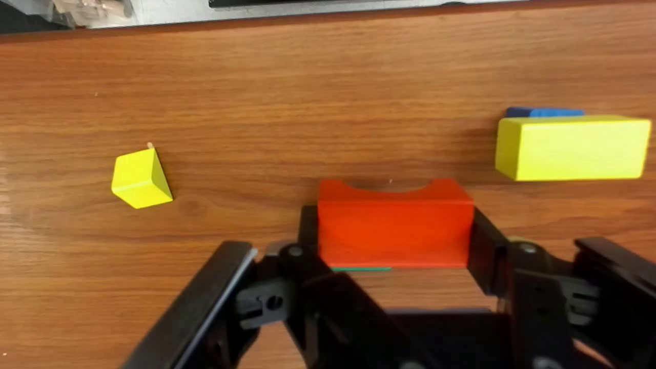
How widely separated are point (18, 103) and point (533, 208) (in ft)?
1.182

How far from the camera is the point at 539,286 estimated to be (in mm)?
96

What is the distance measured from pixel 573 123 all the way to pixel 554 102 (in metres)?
0.063

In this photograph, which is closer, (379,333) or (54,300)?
(379,333)

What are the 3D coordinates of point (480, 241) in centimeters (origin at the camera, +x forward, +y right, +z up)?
(14.1, 5.7, -2.1)

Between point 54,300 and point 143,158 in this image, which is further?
point 54,300

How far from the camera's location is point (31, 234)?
0.937ft

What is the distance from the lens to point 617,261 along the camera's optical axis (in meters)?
0.113

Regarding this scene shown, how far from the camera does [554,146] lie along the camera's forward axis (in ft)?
0.623

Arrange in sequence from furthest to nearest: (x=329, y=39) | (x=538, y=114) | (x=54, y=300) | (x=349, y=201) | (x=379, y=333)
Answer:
(x=54, y=300), (x=329, y=39), (x=538, y=114), (x=349, y=201), (x=379, y=333)

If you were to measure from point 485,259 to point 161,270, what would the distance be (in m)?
0.240

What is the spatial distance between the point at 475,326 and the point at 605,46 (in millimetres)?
232

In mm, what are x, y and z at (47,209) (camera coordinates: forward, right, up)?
(279, -208, -18)

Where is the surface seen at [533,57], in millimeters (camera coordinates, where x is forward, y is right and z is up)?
(235, 129, 80)

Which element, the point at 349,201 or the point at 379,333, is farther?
the point at 349,201

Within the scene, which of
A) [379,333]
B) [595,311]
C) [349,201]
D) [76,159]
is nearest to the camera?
[379,333]

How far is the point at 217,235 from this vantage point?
27.6 centimetres

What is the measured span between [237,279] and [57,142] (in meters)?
0.236

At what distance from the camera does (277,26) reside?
9.35 inches

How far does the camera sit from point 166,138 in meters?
0.259

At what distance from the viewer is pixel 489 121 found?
24.4 cm

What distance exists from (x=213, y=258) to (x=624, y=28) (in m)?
0.273

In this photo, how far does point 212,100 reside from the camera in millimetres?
250
